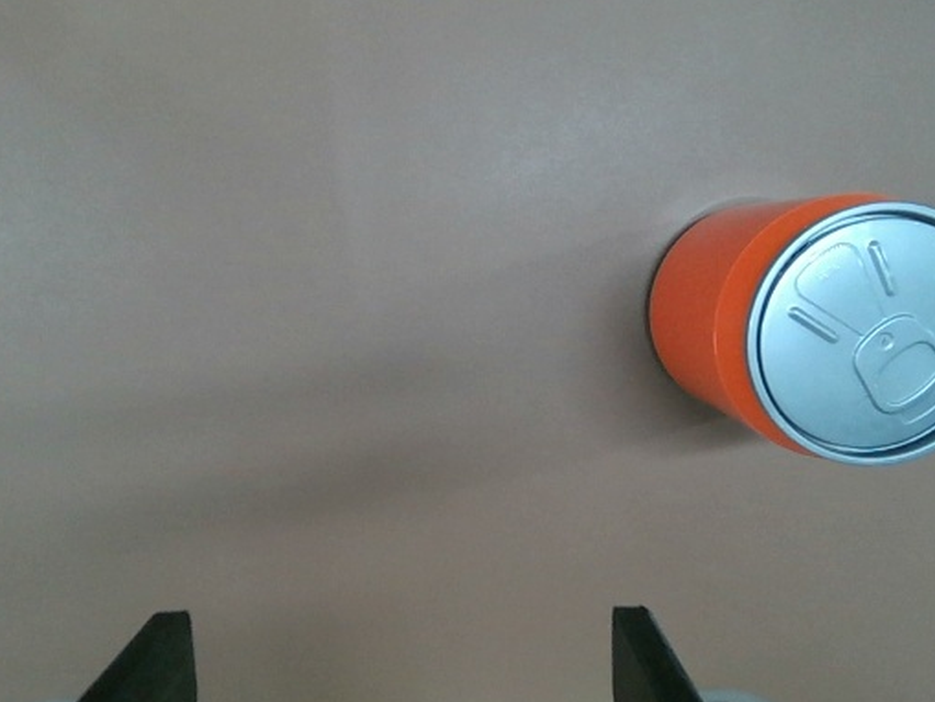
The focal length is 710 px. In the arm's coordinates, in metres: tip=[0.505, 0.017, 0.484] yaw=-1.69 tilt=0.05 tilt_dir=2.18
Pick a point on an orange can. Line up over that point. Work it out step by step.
Orange can: at (840, 320)
Where the gripper would land: (455, 343)
Gap right in the image ≈ 0.244 m
Gap up in the image ≈ 0.038 m
Image right, in the arm's axes = (cos(yaw), sin(yaw)) = (cos(-1.69), sin(-1.69)) = (-0.119, -0.993)
Image up, in the arm's axes = (-sin(yaw), cos(yaw)) = (0.993, -0.119)
Move = gap right × image right + gap up × image up = 0.244 × (-0.119, -0.993) + 0.038 × (0.993, -0.119) = (0.009, -0.247) m
Target = tip + move = (0.505, 0.017) + (0.009, -0.247) = (0.514, -0.230) m
Distance to move = √(0.009² + (-0.247)²) = 0.247 m
Lined up before moving (within 0.02 m)? 0.247 ≥ 0.02, so no
